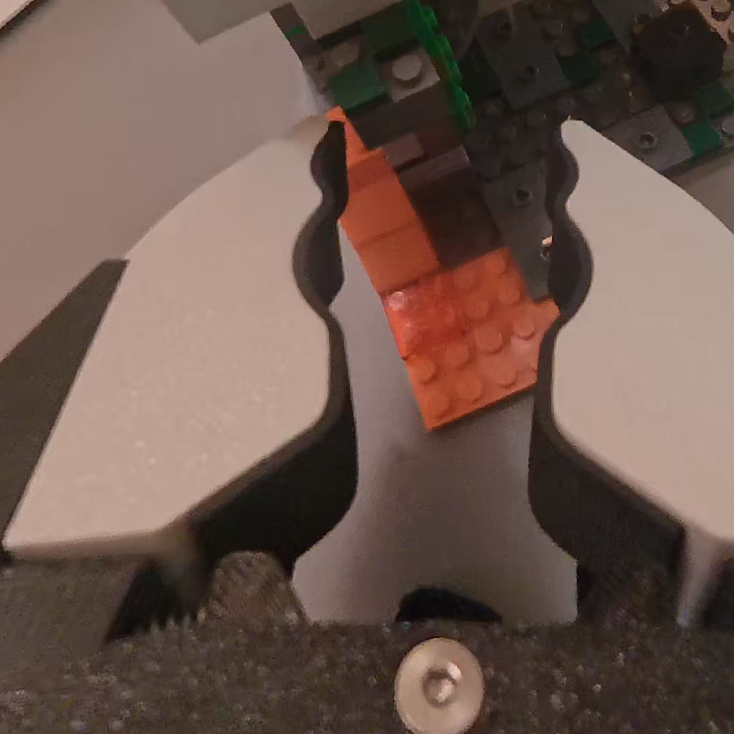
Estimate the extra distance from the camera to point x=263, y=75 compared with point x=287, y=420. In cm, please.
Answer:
Point x=263, y=75 is 13.2 centimetres farther back.
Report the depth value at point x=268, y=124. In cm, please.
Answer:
20.4 centimetres, roughly.
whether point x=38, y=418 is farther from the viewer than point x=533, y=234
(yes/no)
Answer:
no
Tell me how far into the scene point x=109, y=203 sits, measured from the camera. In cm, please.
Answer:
It's roughly 21.4 centimetres from the lens.
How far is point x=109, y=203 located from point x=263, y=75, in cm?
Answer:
approx 5.7 centimetres
